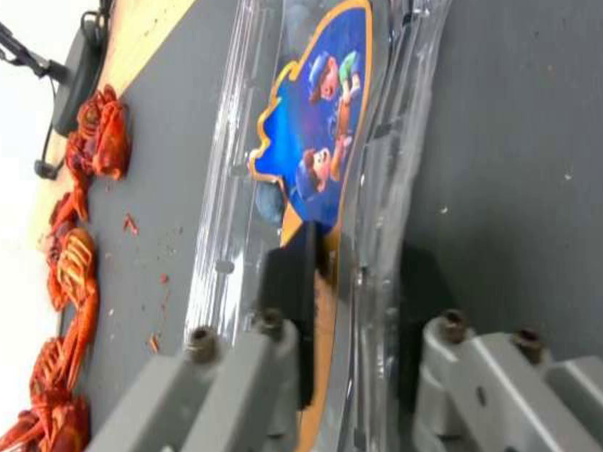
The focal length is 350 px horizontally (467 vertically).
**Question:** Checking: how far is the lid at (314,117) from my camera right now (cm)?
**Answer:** around 14.1 cm

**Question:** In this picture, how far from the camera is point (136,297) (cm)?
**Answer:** around 27.4 cm

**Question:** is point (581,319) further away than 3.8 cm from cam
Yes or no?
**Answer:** yes

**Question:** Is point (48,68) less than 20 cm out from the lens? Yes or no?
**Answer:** no

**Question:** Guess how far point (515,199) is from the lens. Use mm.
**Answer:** around 102 mm

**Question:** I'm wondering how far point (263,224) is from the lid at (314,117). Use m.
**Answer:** around 0.047 m

